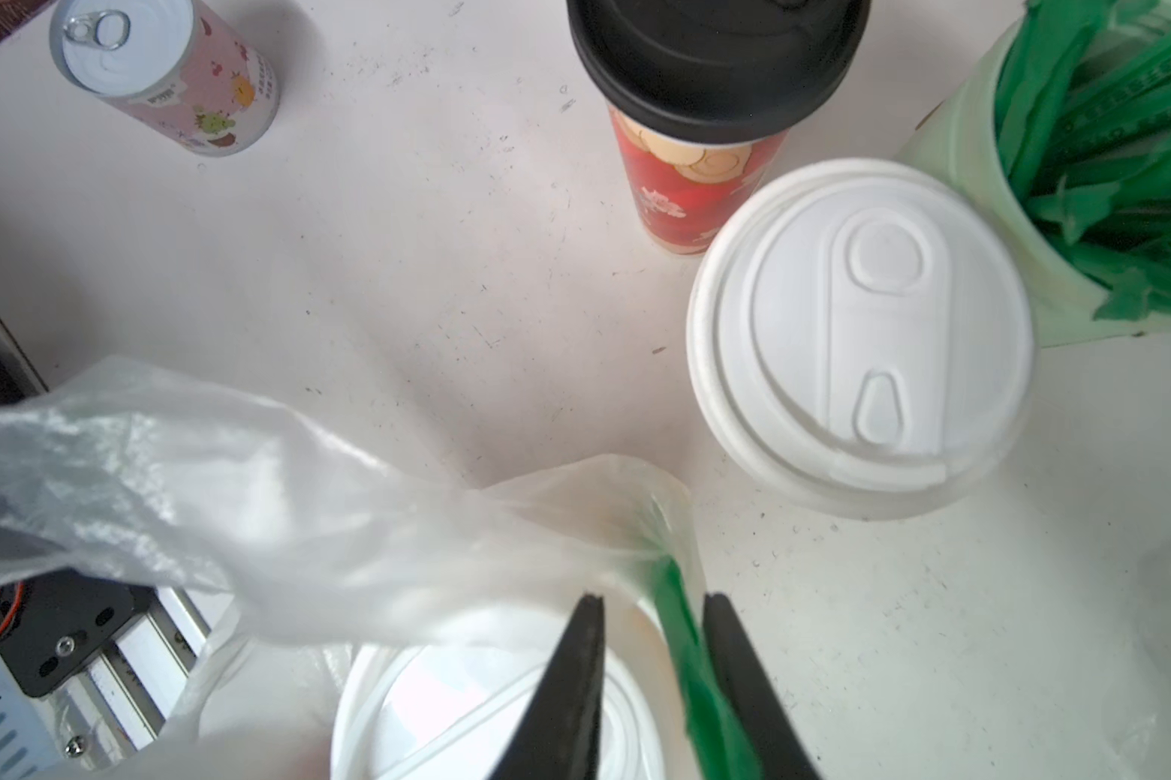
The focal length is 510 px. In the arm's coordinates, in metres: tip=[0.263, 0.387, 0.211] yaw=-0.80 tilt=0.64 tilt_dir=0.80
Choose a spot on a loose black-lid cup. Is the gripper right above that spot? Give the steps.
Loose black-lid cup: at (717, 6)
Spot straight below the gripper: (662, 493)
Error right in the picture ≈ 0.014 m
Error up in the picture ≈ 0.135 m
Picture right, in the arm's axes = (cos(yaw), sin(yaw)) = (cos(-0.80), sin(-0.80)) = (0.697, -0.717)
Picture up, in the arm's axes = (-sin(yaw), cos(yaw)) = (0.717, 0.697)
Move = error right · picture right + error up · picture up = 0.014 · (0.697, -0.717) + 0.135 · (0.717, 0.697) = (0.107, 0.084) m
Target = tip + move = (0.263, 0.387) + (0.107, 0.084) = (0.370, 0.471) m
Distance to move = √(0.107² + 0.084²) = 0.136 m
Lined up (within 0.02 m)? 0.136 ≥ 0.02, so no
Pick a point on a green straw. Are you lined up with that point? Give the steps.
Green straw: at (690, 659)
Spot straight below the gripper: (662, 493)
Error right in the picture ≈ 0.006 m
Error up in the picture ≈ -0.003 m
Picture right, in the arm's axes = (cos(yaw), sin(yaw)) = (cos(-0.80), sin(-0.80)) = (0.697, -0.717)
Picture up, in the arm's axes = (-sin(yaw), cos(yaw)) = (0.717, 0.697)
Move = error right · picture right + error up · picture up = 0.006 · (0.697, -0.717) + (-0.003) · (0.717, 0.697) = (0.002, -0.006) m
Target = tip + move = (0.263, 0.387) + (0.002, -0.006) = (0.265, 0.381) m
Distance to move = √(0.002² + (-0.006)²) = 0.006 m
Lined up (within 0.02 m)? 0.006 < 0.02, so yes
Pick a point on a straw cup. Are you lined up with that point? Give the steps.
Straw cup: at (973, 145)
Spot straight below the gripper: (662, 493)
Error right in the picture ≈ 0.099 m
Error up in the picture ≈ 0.117 m
Picture right, in the arm's axes = (cos(yaw), sin(yaw)) = (cos(-0.80), sin(-0.80)) = (0.697, -0.717)
Picture up, in the arm's axes = (-sin(yaw), cos(yaw)) = (0.717, 0.697)
Move = error right · picture right + error up · picture up = 0.099 · (0.697, -0.717) + 0.117 · (0.717, 0.697) = (0.153, 0.011) m
Target = tip + move = (0.263, 0.387) + (0.153, 0.011) = (0.416, 0.398) m
Distance to move = √(0.153² + 0.011²) = 0.153 m
Lined up (within 0.02 m)? 0.153 ≥ 0.02, so no
